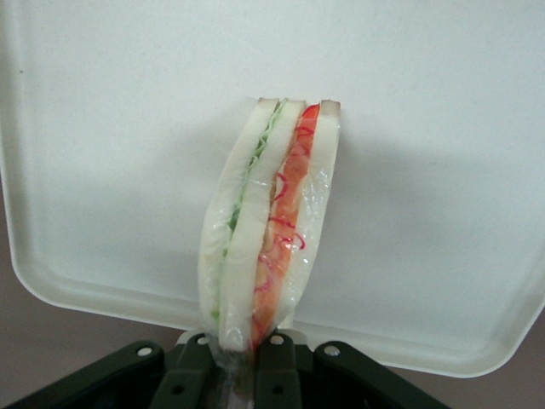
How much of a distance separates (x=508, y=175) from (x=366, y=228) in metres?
0.092

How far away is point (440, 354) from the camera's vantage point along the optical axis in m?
0.260

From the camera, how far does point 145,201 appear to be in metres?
0.223

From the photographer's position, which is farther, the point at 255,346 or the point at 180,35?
the point at 180,35

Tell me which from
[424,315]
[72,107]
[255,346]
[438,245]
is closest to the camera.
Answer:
[255,346]

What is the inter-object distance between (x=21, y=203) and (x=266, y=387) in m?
0.226

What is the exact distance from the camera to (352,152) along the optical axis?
0.202 m

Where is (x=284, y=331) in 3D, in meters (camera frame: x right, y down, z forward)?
(0.004, 0.047, 0.126)

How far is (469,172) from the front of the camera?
20.4cm

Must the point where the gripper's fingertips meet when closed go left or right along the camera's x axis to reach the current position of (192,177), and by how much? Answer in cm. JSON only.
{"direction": "left", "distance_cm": 4.2}

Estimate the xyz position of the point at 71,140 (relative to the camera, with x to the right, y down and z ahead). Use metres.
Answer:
(-0.129, -0.044, 0.209)

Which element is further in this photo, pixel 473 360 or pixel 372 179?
pixel 473 360

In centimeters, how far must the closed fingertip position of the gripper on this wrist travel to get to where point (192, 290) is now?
10.0

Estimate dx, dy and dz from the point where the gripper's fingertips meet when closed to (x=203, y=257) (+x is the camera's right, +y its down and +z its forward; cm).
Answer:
(-1.8, -3.2, -2.4)

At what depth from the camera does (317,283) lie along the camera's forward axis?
24.1cm

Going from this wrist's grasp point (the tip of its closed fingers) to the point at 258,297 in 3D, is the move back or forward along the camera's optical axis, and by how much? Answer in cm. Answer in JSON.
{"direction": "back", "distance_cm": 3.2}

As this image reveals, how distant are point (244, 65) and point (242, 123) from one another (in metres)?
0.032

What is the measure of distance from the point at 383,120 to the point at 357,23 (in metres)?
0.054

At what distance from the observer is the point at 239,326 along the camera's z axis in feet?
0.418

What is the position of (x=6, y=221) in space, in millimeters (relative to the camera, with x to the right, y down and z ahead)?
(-192, 9, 235)

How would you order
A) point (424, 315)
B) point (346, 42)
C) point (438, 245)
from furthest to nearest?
point (424, 315), point (438, 245), point (346, 42)

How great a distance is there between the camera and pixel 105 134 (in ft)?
0.676

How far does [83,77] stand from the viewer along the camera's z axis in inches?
7.62

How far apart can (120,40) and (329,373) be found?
19.7 cm

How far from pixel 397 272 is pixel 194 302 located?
15.2 centimetres

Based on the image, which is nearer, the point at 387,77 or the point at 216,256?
the point at 216,256

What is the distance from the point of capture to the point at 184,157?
20.9 centimetres
